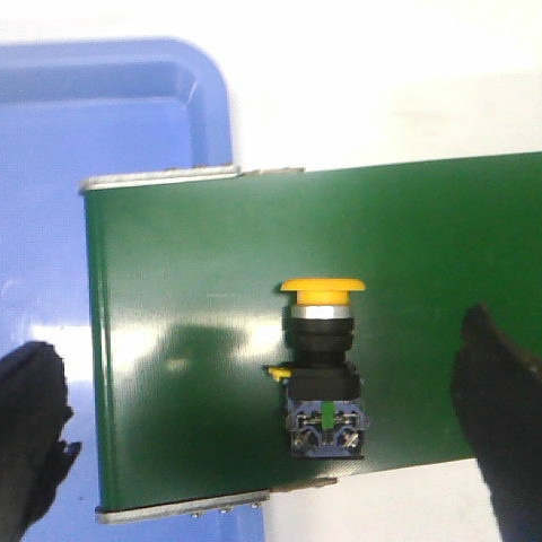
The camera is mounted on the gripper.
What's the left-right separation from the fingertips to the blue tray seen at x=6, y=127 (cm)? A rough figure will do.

14 cm to the left

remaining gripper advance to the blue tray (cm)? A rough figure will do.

23 cm

